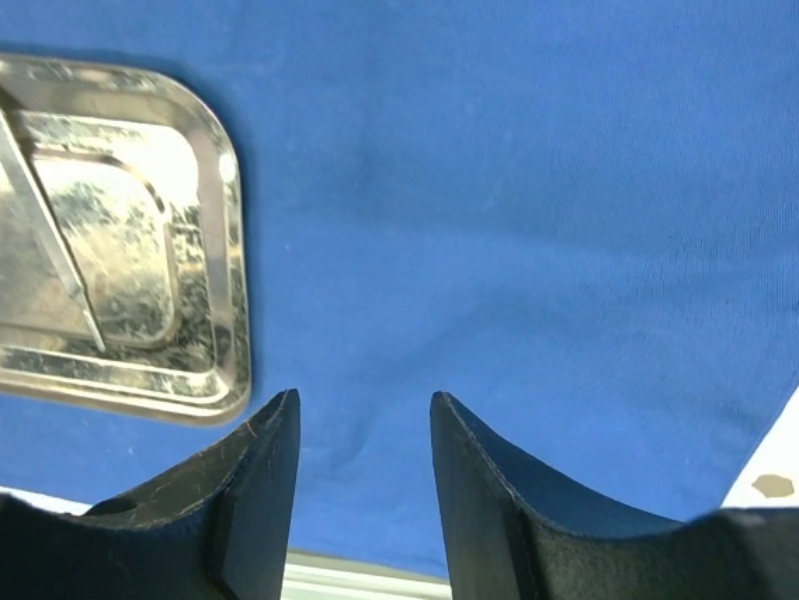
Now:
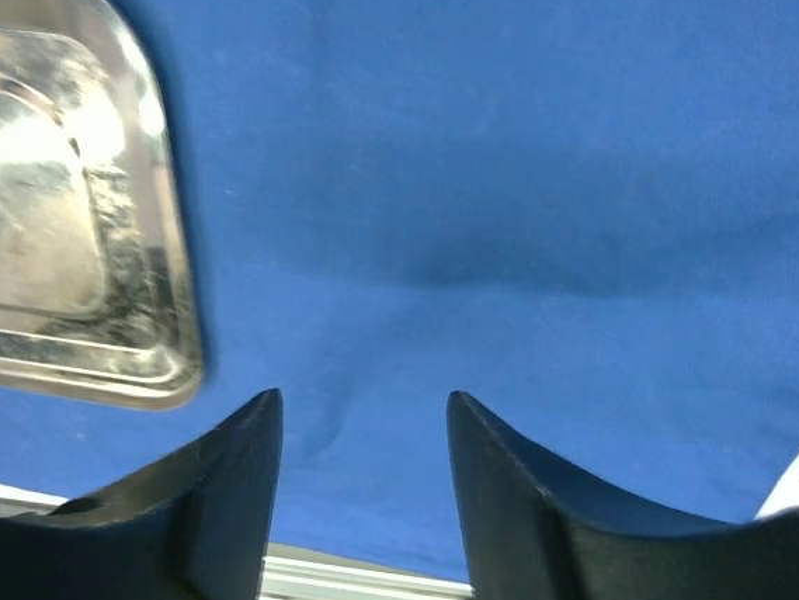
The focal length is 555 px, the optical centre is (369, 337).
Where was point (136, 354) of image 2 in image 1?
[191, 378]
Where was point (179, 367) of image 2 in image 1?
[228, 389]
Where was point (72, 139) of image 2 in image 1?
[159, 202]
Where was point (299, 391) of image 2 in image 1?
[329, 410]
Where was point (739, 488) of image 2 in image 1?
[700, 495]
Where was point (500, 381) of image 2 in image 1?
[500, 402]
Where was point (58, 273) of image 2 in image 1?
[132, 308]
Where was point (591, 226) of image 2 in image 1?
[572, 278]
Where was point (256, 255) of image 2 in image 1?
[303, 296]
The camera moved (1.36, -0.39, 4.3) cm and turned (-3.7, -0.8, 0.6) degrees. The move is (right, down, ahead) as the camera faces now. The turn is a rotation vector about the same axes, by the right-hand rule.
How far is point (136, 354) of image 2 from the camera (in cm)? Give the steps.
Match in image 1: (191, 378)
Lens distortion: small
Without the rotation = (191, 378) rotated by (3.7, 0.8, -0.6) degrees = (200, 344)
Parallax in x = 200 - 136 = 64 px
Pixels from centre = 200 - 369 = -169 px
Depth = (focal length * move right - pixels from centre * move ahead) / parallax = (555 * 1.36 - (-169) * 4.3) / 64 = (754.8 - (-726.7)) / 64 = 1481.5 / 64 = 23.1 cm
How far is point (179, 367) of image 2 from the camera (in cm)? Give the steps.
Match in image 1: (228, 389)
Lens distortion: small
Without the rotation = (228, 389) rotated by (3.7, 0.8, -0.6) degrees = (237, 354)
Parallax in x = 237 - 179 = 58 px
Pixels from centre = 237 - 369 = -132 px
Depth = (focal length * move right - pixels from centre * move ahead) / parallax = (555 * 1.36 - (-132) * 4.3) / 58 = (754.8 - (-567.6)) / 58 = 1322.4 / 58 = 22.8 cm
